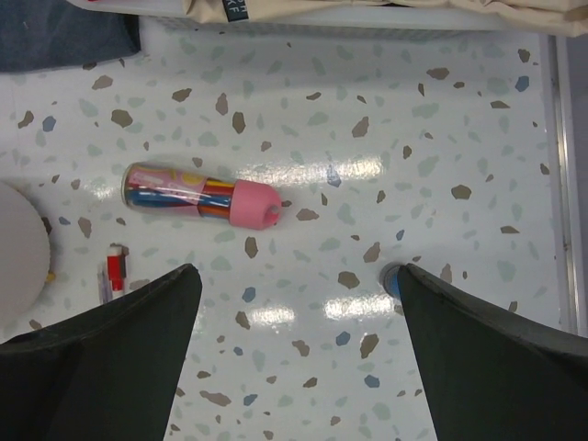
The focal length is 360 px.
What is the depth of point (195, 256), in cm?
34.7
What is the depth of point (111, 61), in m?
0.340
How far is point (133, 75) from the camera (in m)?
0.341
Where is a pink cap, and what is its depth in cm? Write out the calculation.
Pixel: (255, 204)
Edge pixels: (232, 201), (280, 210)
Span in pixels = √((280 - 232)² + (210 - 201)²) = 49 px
True span ≈ 4.3 cm
Distance = focal length · true span / span in pixels = 360 · 4.3 / 49 = 31.6 cm
